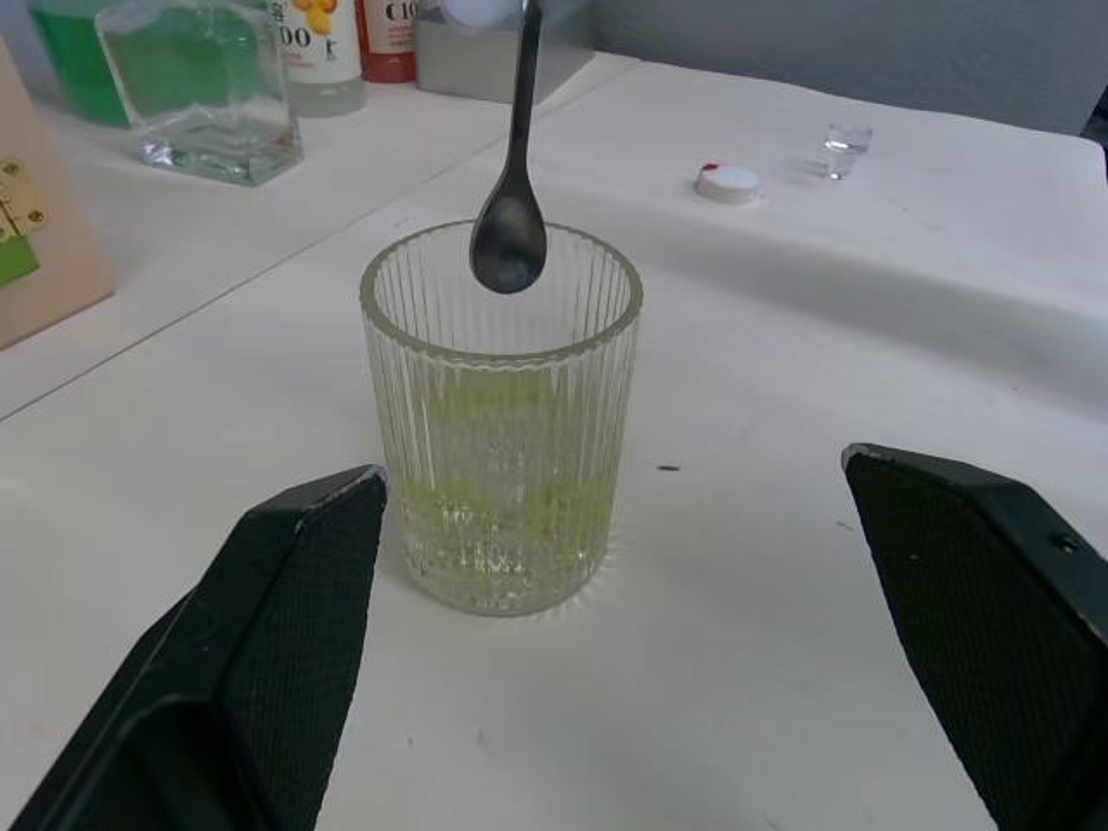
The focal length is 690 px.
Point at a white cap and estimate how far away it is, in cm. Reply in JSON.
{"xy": [721, 182], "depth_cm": 41.7}
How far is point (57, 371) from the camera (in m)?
0.278
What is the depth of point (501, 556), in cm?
19.0
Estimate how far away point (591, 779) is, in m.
0.167
